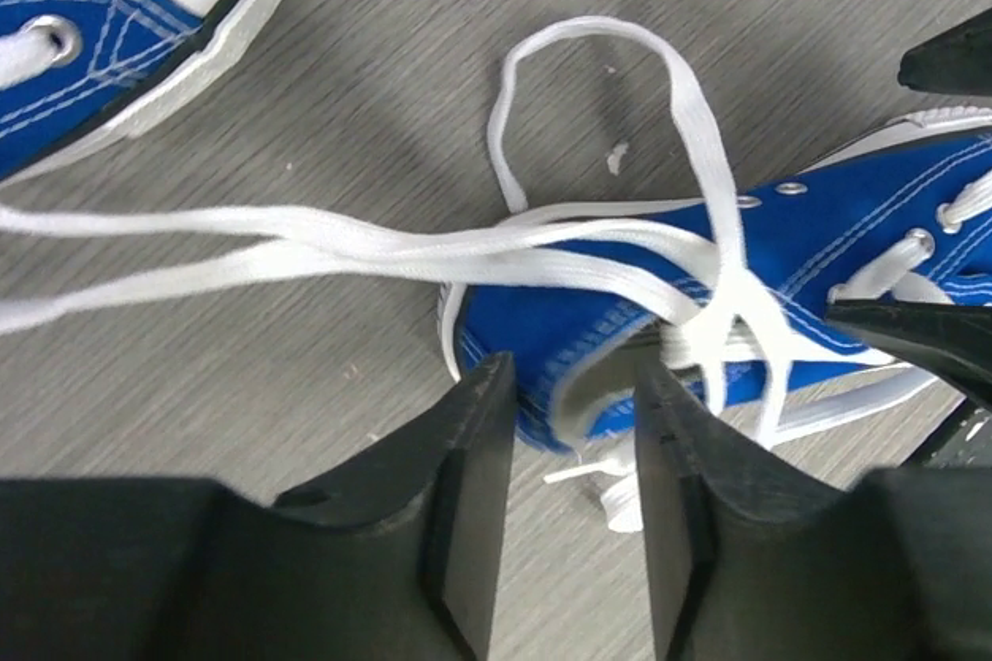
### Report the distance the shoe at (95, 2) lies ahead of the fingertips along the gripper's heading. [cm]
4.2 cm

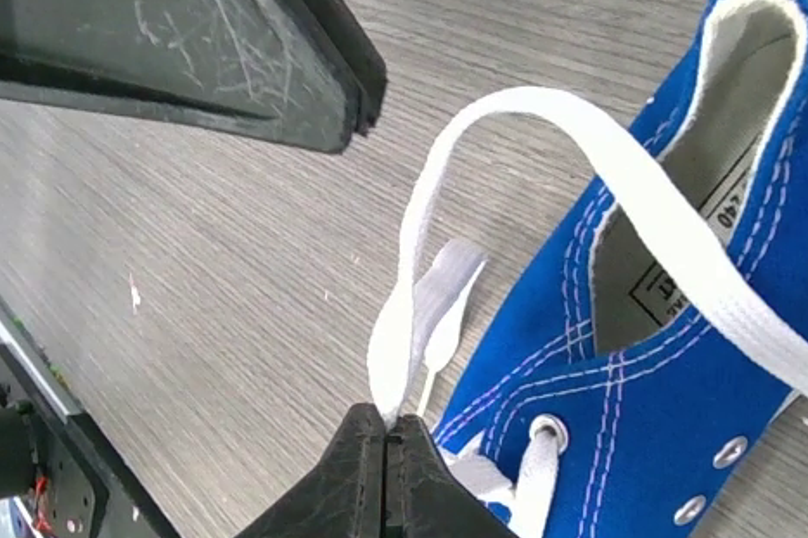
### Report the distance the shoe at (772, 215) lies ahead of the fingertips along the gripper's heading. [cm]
1.0 cm

